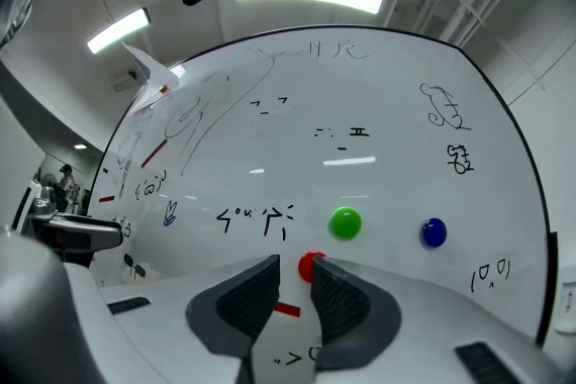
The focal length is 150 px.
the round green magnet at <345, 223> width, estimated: 3.0 centimetres
